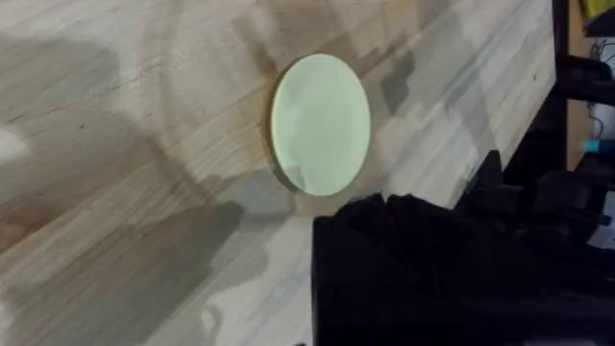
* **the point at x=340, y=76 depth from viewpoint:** 29.6 cm
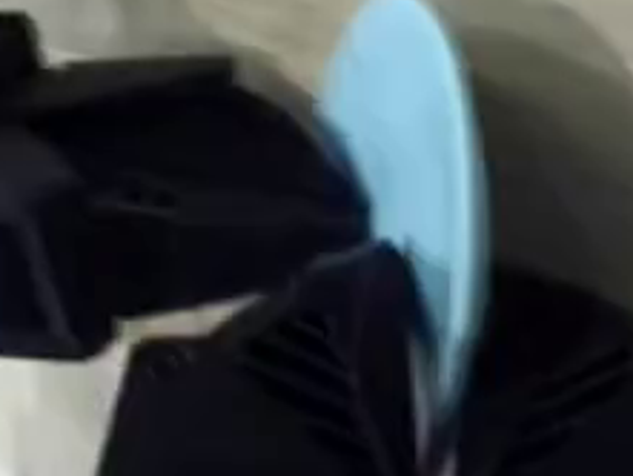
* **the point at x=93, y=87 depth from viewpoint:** 26.0 cm
